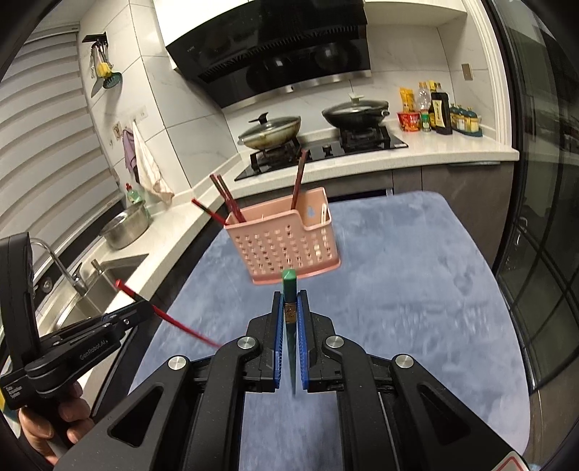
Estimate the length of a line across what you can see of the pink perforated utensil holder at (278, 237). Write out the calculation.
Actual size ≈ 17.8 cm
Edges: (238, 251), (332, 227)
Size in pixels = √((332 − 238)² + (251 − 227)²) = 97 px
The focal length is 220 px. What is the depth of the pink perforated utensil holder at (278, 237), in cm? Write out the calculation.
Distance from the camera = focal length × actual size / size in pixels = 220 × 17.8 / 97 = 40.4 cm
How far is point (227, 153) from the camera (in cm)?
122.6
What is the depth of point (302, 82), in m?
0.976
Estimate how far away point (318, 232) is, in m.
0.386
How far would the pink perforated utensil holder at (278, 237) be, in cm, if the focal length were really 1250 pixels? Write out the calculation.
Distance from the camera = focal length × actual size / size in pixels = 1250 × 17.8 / 97 = 229.4 cm
